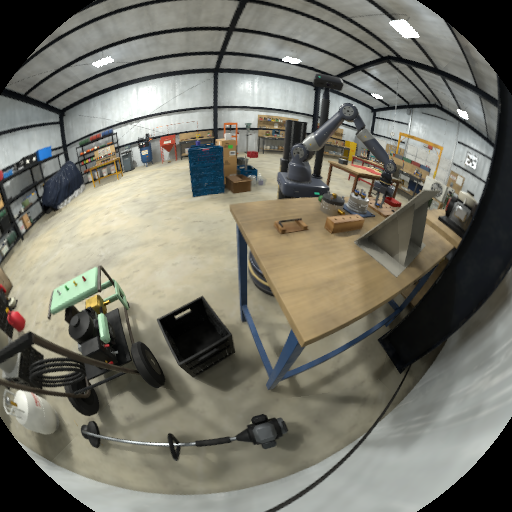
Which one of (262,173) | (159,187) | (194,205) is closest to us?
(194,205)

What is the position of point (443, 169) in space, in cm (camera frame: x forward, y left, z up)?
(509.9, -989.8, 456.6)

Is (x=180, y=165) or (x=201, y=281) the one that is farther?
(x=180, y=165)

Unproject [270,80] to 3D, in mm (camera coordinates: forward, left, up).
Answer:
(5921, -706, 8545)

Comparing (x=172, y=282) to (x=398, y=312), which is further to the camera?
(x=172, y=282)

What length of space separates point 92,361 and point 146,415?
0.68m

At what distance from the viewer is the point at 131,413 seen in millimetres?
627

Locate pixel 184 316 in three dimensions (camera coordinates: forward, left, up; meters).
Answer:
(1.055, 0.455, -0.385)

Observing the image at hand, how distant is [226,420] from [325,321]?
928mm

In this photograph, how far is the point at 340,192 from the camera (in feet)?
12.11

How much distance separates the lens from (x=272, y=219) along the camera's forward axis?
653mm

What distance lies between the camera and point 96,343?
62.2cm

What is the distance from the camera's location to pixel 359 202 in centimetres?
71.3

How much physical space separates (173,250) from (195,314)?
1008mm

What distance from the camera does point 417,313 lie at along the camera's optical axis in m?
0.83

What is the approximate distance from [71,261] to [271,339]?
2.77 m

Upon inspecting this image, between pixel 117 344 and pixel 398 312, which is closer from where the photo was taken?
pixel 117 344

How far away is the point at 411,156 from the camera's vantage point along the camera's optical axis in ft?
22.30

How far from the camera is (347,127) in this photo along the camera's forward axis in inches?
336.95

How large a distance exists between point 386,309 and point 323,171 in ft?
17.55

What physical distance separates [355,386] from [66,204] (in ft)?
25.91

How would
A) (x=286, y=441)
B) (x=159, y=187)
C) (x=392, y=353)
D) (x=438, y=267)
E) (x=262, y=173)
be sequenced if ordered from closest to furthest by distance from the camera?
(x=286, y=441)
(x=392, y=353)
(x=438, y=267)
(x=159, y=187)
(x=262, y=173)

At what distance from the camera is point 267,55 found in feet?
13.47
